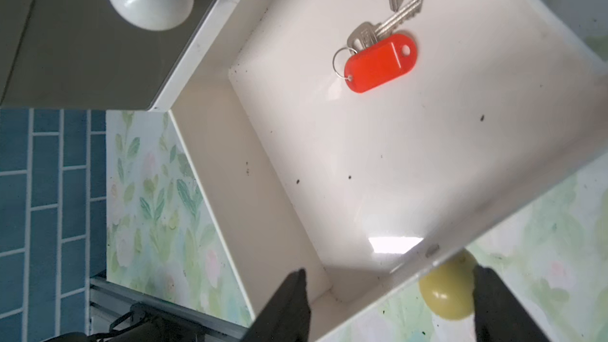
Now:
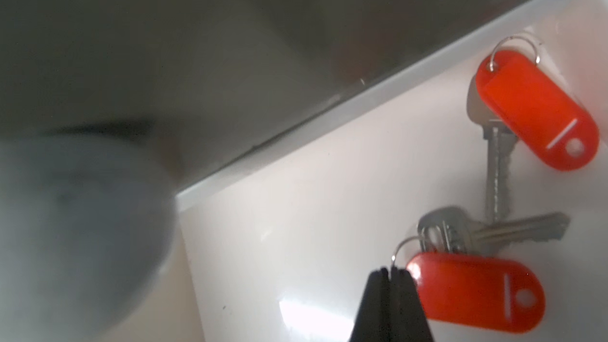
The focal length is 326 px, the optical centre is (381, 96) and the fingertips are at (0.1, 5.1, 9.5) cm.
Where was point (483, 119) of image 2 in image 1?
out of view
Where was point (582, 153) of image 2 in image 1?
out of view
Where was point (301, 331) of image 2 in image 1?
[308, 119]
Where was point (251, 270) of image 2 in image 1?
[281, 102]
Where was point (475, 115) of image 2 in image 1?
out of view
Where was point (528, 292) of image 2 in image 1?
[407, 45]
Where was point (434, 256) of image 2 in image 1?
[357, 55]
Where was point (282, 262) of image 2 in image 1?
[290, 90]
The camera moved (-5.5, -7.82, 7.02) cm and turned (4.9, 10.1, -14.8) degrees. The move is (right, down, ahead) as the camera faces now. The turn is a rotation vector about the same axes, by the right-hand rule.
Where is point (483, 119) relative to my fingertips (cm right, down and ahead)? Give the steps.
In image 1: out of view, so can't triangulate
Estimated depth ~ 14.0 cm
Right of the camera = (x - centre x) * depth / focal length = (483 - 381) * 14.0 / 326 = 4.4 cm
Down from the camera = (y - centre y) * depth / focal length = (119 - 96) * 14.0 / 326 = 1.0 cm
Offset = (right, down, depth) - fingertips = (4.4, 1.0, 14.0) - (0.1, 5.1, 9.5) = (4.3, -4.1, 4.5) cm
Between the fingers? no
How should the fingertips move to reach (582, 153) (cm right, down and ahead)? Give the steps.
In image 1: out of view, so can't triangulate
Estimated depth ~ 11.9 cm
Right of the camera ~ 7.3 cm
Down from the camera ~ 1.9 cm
Offset = (right, down, depth) - fingertips = (7.3, 1.9, 11.9) - (0.1, 5.1, 9.5) = (7.2, -3.2, 2.4) cm
Between the fingers? no
